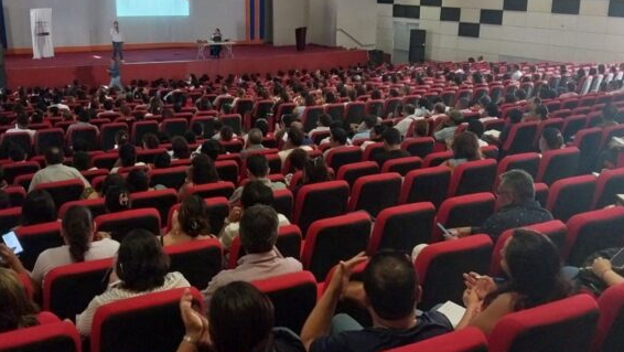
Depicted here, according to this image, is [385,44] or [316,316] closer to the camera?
[316,316]

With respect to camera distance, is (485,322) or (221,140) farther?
(221,140)

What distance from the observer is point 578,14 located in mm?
16536

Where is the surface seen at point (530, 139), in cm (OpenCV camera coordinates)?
(248, -41, 688)

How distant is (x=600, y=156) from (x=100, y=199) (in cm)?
475

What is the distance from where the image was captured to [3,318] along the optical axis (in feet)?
7.13

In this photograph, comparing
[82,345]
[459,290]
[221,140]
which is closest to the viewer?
[82,345]

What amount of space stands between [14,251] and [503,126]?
19.4ft

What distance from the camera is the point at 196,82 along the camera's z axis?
13.9m

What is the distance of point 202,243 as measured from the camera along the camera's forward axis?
3.13 metres

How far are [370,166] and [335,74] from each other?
1089 centimetres

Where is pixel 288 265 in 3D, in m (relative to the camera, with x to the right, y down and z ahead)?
(-0.11, 0.42, 2.87)

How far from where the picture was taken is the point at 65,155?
7705mm

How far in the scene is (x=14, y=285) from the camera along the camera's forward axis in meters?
2.18

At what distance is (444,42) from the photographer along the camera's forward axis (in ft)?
68.6

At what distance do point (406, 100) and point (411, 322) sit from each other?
7.96m

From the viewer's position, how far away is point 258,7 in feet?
72.4

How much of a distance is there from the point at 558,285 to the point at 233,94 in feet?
32.8

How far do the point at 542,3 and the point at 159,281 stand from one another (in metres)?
17.4

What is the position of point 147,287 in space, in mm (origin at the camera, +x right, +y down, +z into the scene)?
(-686, 463, 2512)

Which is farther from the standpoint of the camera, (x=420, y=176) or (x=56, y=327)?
(x=420, y=176)

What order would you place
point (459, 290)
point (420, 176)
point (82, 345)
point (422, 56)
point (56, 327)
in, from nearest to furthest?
point (56, 327) < point (82, 345) < point (459, 290) < point (420, 176) < point (422, 56)

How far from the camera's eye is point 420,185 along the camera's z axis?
4.64 metres
